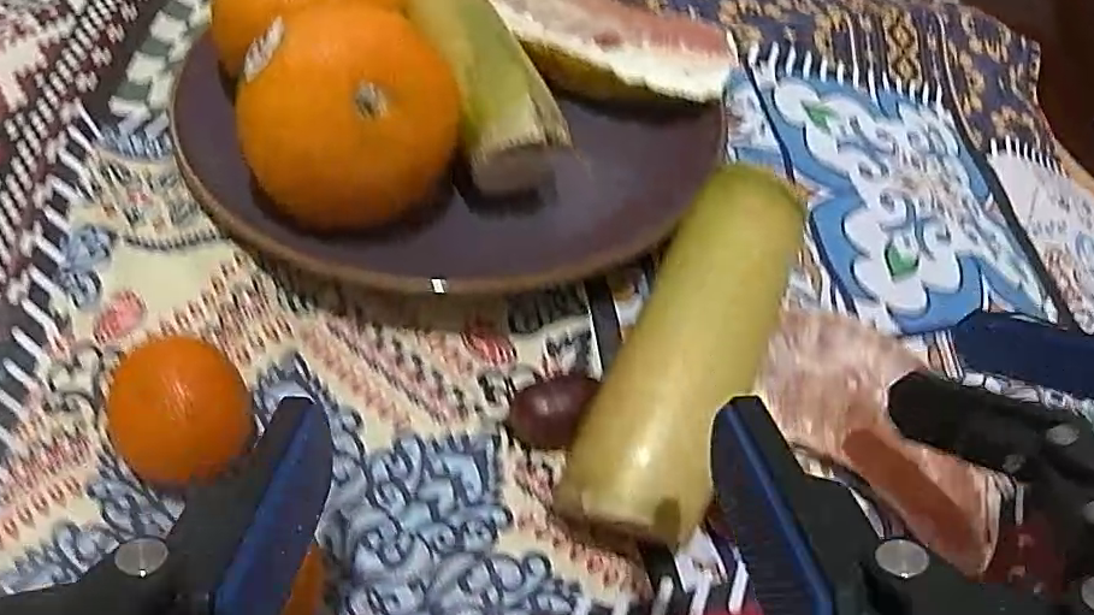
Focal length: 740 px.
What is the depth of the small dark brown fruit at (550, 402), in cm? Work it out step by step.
Physical span: about 2.2 cm
Opposite edges: (528, 446), (565, 373)
Span in the image = sqrt((565 - 528)^2 + (446 - 373)^2) = 82 px
Distance from the camera = focal length * physical span / span in the image = 740 * 2.2 / 82 = 19.9 cm
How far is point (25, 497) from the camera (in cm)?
14.3
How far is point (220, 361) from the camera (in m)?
0.164
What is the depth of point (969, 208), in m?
0.275
